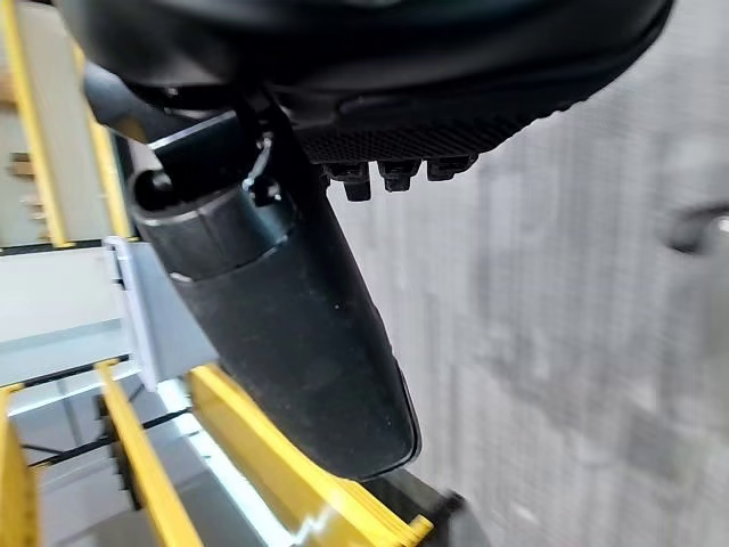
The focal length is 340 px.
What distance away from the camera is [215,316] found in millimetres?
65

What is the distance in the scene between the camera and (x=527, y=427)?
741 mm

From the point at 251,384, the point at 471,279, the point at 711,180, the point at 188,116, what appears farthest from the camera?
the point at 471,279

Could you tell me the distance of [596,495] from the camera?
656mm

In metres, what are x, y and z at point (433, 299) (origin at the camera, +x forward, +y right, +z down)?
(0.889, 0.185, 0.038)

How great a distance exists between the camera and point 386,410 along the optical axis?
0.084 m

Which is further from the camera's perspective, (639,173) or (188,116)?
(639,173)

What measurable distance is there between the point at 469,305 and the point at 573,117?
414 millimetres

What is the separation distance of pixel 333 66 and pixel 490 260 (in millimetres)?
754

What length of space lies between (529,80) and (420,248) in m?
0.860

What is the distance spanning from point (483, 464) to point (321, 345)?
36.68 inches

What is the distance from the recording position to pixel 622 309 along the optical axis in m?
0.575

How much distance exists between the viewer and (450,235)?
0.817m

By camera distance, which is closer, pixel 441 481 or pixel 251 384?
pixel 251 384

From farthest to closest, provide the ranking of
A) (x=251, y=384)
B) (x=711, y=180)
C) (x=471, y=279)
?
(x=471, y=279)
(x=711, y=180)
(x=251, y=384)

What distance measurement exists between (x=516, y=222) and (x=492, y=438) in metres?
0.502

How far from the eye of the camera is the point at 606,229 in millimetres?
574

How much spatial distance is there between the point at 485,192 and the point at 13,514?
1.622 m

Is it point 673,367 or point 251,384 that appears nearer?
point 251,384

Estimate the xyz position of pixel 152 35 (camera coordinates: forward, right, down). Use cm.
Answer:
(4.2, -2.5, -3.0)

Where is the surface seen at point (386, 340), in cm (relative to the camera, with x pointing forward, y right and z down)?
(8.5, 0.6, 1.4)

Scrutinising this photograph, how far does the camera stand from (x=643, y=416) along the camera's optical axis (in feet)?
1.900

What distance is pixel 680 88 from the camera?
476 millimetres
